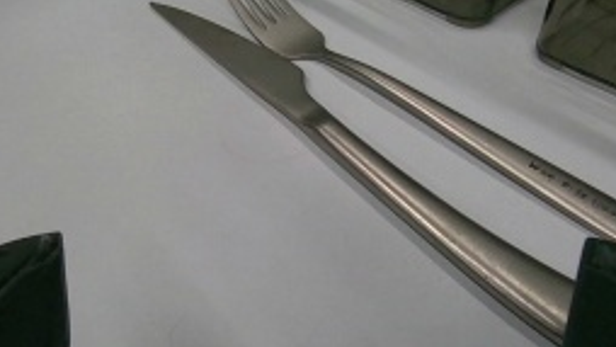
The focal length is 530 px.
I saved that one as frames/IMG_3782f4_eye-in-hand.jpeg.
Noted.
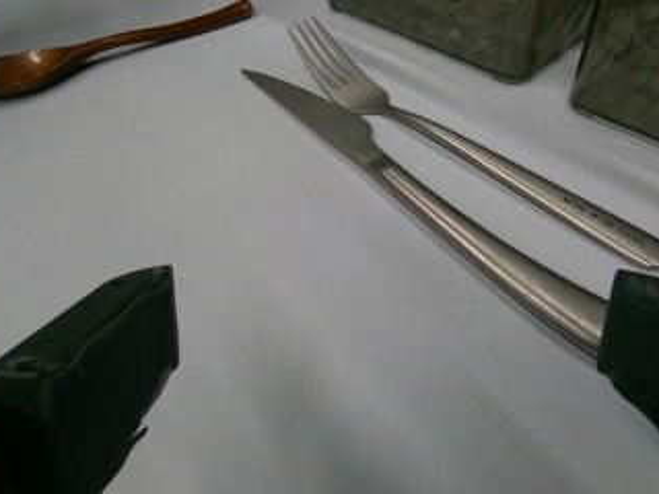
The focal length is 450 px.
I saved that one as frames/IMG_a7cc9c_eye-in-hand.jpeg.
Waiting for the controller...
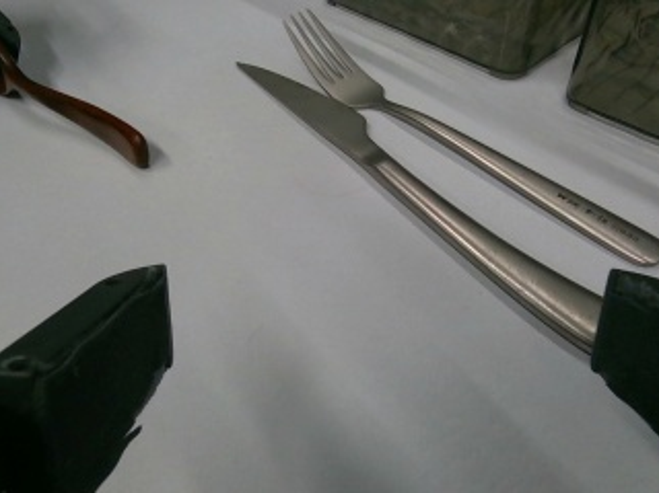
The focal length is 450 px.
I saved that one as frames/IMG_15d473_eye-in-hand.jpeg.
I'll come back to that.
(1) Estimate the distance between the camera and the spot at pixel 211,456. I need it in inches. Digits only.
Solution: 4.9
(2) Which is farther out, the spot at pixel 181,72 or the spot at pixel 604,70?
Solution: spot at pixel 181,72
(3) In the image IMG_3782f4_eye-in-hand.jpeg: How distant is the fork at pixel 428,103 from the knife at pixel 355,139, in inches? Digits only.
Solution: 1.2
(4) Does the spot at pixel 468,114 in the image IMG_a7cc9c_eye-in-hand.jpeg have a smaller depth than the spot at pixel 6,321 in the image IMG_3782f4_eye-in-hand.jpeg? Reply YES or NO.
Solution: NO
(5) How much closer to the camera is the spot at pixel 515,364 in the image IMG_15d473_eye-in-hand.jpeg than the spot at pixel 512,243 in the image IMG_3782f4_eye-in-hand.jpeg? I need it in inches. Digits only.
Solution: 1.1
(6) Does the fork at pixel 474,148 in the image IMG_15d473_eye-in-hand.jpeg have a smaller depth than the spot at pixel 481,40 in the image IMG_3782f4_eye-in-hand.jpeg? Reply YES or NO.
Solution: YES
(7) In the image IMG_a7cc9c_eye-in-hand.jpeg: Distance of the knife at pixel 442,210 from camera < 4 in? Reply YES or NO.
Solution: NO
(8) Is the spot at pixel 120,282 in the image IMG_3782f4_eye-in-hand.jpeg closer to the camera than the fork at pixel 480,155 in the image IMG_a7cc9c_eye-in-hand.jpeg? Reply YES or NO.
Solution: YES
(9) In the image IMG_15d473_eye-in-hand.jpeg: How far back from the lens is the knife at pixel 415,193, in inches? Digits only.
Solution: 6.7
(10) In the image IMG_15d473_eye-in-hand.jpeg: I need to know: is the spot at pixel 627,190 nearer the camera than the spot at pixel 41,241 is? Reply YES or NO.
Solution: YES
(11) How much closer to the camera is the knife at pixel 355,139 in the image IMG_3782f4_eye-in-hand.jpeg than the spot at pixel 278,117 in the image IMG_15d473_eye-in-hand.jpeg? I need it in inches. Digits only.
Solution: 1.3
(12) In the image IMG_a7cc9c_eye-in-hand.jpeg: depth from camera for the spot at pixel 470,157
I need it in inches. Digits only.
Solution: 7.1
